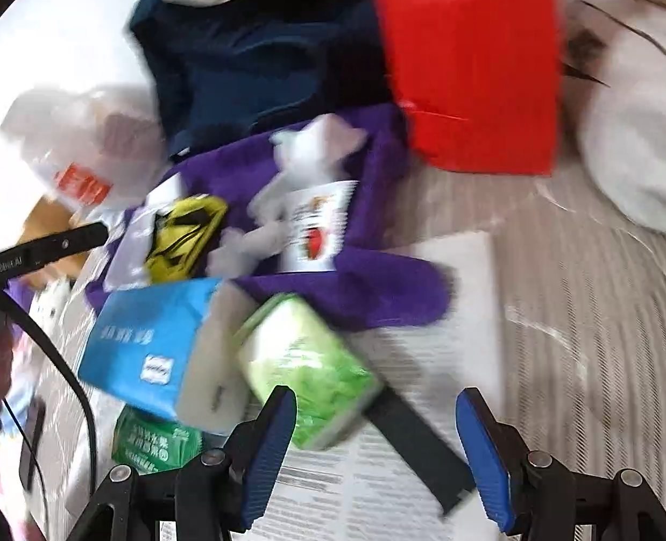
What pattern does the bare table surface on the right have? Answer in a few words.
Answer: Wavy, wood-like grain lines
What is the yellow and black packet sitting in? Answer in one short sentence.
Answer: It is sitting in a purple tray-like holder.
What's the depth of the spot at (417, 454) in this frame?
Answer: About 0.139 meters
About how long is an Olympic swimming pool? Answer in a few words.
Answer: 50 metres
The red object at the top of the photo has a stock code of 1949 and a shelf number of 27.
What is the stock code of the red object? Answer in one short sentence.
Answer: The stock code of the red object is 1949.
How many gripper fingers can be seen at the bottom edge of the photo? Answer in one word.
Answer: Two
